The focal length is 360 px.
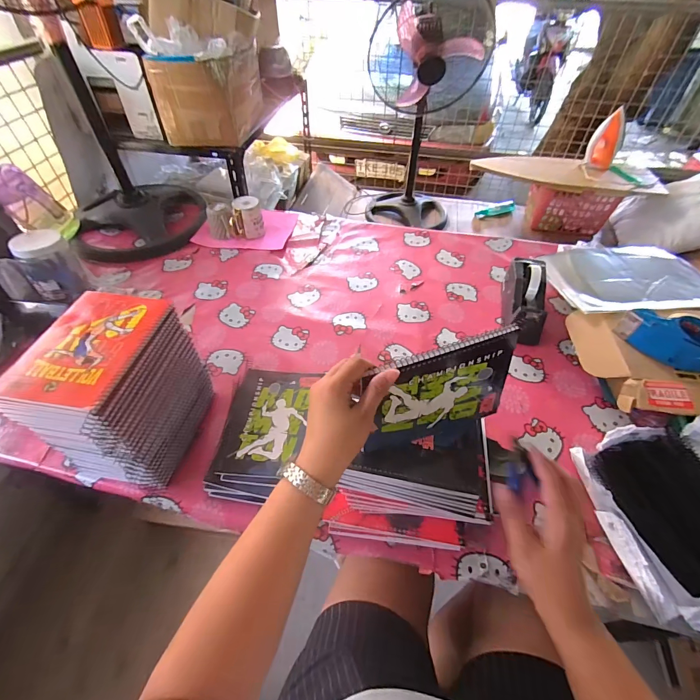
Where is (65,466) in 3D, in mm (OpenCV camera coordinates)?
(-471, 192, 593)

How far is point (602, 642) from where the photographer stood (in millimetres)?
320

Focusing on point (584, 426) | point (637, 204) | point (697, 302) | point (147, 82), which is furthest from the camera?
point (637, 204)

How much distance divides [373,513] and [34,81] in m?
1.438

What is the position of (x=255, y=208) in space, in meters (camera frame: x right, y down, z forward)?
(-0.271, -0.406, 1.025)

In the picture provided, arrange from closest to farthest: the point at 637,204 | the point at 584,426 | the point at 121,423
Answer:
the point at 121,423 < the point at 584,426 < the point at 637,204

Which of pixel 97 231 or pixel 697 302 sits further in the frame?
pixel 97 231

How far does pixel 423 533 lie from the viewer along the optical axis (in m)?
0.497

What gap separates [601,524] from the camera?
0.516m

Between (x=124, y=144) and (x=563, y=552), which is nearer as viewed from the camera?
(x=563, y=552)

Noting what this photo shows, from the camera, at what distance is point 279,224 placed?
111.1 centimetres

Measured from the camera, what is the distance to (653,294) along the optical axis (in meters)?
0.819

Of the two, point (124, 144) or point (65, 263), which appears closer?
point (65, 263)

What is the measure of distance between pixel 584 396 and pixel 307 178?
1.586 metres

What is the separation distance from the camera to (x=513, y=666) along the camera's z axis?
1.591 ft

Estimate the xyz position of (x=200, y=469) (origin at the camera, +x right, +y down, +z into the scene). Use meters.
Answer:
(-0.252, 0.201, 0.603)

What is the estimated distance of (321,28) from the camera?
1.516 meters

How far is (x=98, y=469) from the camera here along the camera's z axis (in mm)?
591

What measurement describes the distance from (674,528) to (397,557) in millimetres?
398

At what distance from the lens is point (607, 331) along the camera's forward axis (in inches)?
28.50

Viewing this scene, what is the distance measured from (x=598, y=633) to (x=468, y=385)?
256mm

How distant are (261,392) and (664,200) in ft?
6.102
